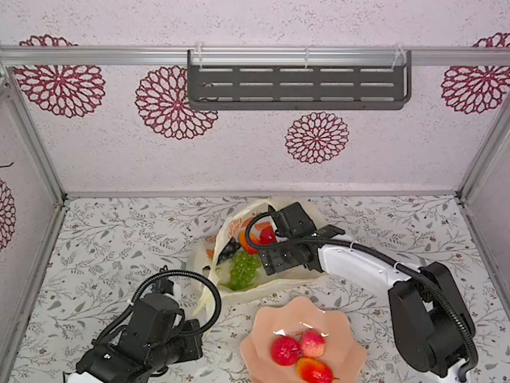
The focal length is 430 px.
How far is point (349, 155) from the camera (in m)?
1.187
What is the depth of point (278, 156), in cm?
118.5
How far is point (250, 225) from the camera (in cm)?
89.4
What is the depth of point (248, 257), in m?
1.078
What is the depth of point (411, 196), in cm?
124.2
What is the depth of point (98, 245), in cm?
112.5
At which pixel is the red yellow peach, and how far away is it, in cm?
(314, 344), 88.5 cm
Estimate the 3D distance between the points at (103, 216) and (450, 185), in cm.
100.7
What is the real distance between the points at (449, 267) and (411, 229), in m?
0.141
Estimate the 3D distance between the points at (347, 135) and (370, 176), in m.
0.173
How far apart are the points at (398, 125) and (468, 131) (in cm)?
19.0
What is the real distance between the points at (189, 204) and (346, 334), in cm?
56.8
